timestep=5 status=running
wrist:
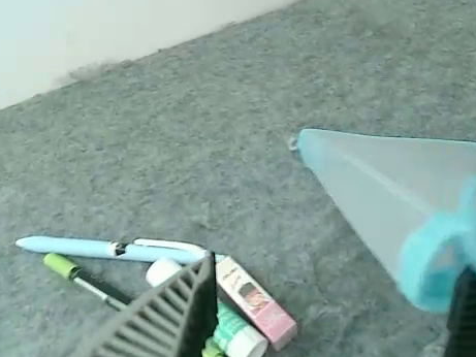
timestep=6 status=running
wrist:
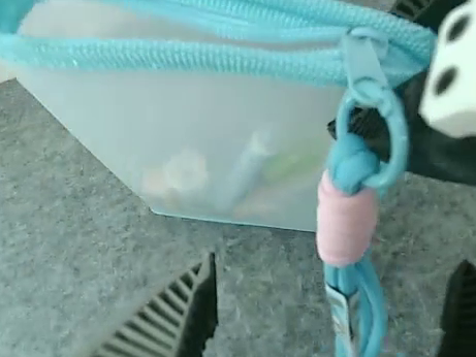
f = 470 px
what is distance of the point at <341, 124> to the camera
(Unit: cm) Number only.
11.5

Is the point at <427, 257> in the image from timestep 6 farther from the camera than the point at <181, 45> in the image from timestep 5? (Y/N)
N

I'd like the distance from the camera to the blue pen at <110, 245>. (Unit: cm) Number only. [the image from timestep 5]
29.0

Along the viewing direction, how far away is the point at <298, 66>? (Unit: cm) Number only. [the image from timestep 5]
36.5

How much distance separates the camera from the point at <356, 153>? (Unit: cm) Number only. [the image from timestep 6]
11.0

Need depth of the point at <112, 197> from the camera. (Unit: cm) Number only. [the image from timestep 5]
32.3

